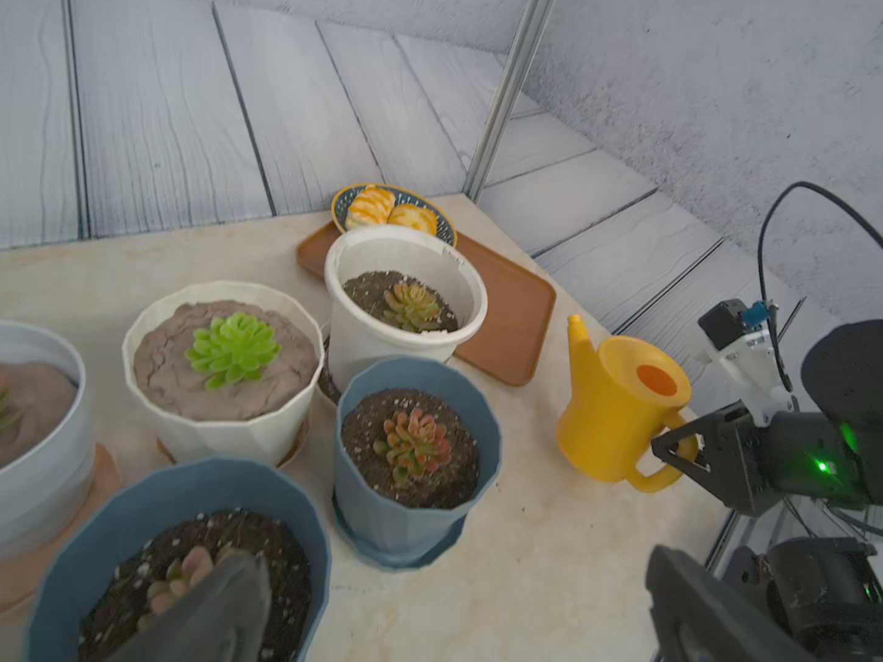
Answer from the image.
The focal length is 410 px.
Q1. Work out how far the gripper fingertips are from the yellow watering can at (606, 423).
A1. 34.5 centimeters.

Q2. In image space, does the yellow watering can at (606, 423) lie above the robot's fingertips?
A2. Yes.

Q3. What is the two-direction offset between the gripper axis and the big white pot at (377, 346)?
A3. Move the gripper 6.2 centimeters to the left and 9.9 centimeters down.

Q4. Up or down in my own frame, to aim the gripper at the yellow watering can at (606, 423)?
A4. Move down.

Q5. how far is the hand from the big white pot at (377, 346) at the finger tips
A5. Looks like 29.5 centimeters.

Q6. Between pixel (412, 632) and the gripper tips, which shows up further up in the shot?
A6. The gripper tips are further up in the shot.

